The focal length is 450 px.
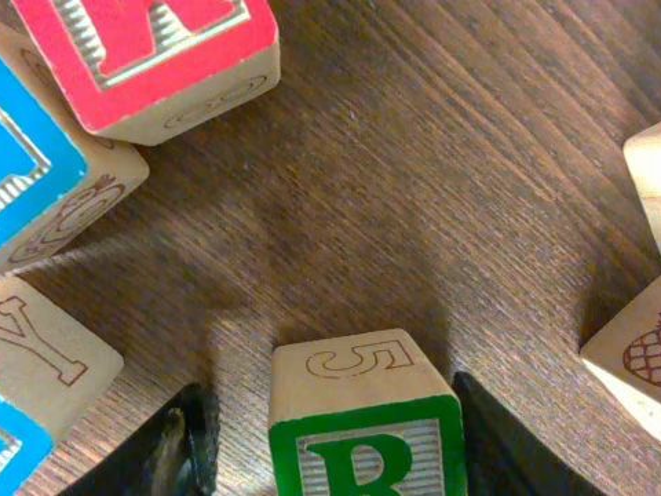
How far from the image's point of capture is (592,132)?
0.097 m

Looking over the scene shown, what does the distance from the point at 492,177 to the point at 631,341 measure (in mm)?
45

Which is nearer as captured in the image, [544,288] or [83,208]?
[83,208]

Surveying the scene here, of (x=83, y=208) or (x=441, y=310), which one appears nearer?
(x=83, y=208)

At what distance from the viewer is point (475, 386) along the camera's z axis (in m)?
0.082

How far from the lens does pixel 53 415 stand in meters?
0.068

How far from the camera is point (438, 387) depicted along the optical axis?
72 millimetres

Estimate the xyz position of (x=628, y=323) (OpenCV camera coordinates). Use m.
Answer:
(0.065, 0.016, 0.099)

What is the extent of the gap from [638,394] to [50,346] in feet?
0.369

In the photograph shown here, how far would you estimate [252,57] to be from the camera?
61mm

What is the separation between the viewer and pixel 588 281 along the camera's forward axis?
0.102 m

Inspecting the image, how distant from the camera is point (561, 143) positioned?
0.097 m

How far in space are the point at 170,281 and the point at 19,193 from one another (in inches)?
1.50

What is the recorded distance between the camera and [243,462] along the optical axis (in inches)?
3.99

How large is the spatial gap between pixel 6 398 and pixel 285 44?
0.256ft

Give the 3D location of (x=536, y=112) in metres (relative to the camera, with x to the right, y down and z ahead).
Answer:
(0.043, -0.029, 0.096)

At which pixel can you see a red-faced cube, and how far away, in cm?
(150, 55), 5.9 cm
